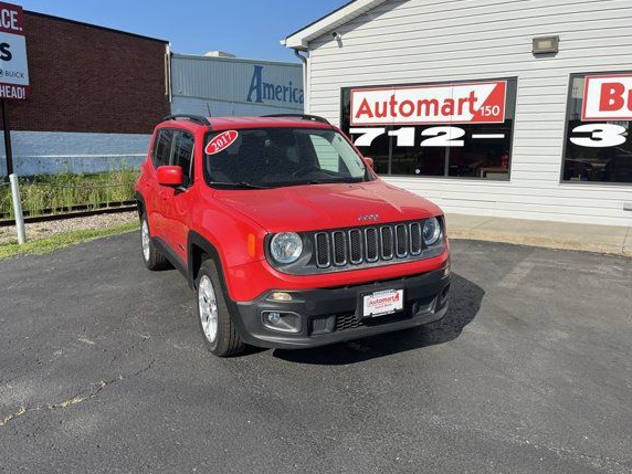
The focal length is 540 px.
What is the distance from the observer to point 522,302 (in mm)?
5637

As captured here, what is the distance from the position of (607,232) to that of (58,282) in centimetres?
819

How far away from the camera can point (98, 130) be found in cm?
2706

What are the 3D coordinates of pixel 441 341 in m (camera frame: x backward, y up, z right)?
(-4.54, -0.88, 1.05)

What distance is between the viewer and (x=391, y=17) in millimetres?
10993

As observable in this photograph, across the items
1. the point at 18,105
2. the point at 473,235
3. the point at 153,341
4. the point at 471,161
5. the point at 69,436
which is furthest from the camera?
the point at 18,105

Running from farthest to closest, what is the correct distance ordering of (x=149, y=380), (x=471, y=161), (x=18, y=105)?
(x=18, y=105) → (x=471, y=161) → (x=149, y=380)

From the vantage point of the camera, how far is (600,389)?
148 inches

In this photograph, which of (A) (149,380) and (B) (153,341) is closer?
(A) (149,380)

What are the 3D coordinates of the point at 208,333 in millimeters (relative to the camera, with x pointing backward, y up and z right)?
(-4307, -774, -869)

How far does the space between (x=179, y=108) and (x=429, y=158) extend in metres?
23.4

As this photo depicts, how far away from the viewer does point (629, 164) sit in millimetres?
9246

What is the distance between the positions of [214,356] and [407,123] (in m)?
8.13

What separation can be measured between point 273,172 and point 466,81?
23.0ft

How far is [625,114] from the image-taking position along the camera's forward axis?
29.7ft

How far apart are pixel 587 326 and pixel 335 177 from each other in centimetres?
268

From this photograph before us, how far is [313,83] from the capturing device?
12.3 metres

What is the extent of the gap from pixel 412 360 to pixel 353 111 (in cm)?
850

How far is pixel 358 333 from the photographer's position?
3.71 metres

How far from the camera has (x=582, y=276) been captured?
259 inches

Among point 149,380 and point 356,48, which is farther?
point 356,48

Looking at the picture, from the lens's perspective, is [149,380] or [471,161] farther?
[471,161]

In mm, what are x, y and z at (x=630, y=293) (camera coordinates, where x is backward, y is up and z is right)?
(-5938, -617, 3441)
